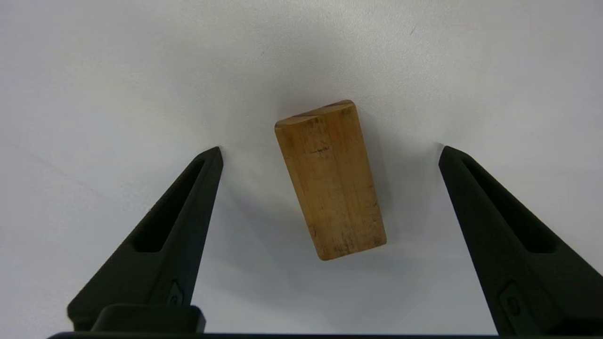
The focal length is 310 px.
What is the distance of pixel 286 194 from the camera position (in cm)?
14.4

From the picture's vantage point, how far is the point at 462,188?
4.42 inches

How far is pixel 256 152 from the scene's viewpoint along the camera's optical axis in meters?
0.137

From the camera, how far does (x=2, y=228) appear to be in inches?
5.59

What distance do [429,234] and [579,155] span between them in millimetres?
80

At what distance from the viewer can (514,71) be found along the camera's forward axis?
0.132 metres

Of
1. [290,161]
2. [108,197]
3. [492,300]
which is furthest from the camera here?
[108,197]

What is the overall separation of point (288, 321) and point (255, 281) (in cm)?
3.3

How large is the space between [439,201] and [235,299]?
0.386 ft

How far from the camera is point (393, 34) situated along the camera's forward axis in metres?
0.124

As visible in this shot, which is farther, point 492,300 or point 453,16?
point 453,16

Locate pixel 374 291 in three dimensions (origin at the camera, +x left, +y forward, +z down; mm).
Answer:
(-39, 166, 65)

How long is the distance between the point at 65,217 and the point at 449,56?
18.8 cm

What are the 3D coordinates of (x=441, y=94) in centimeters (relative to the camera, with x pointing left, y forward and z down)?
(-6.1, 13.3, -3.4)

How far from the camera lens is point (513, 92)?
135mm

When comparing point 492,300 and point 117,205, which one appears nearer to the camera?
point 492,300

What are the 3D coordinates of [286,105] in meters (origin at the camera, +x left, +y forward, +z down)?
(0.007, 0.131, -0.029)

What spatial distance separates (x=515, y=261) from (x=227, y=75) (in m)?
0.118

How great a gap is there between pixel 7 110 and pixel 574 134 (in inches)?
9.89

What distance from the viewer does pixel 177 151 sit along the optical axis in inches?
5.31

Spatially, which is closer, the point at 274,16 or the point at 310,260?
the point at 274,16

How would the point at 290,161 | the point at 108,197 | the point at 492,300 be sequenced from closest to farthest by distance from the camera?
the point at 492,300, the point at 290,161, the point at 108,197

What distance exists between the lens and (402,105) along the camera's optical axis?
134mm
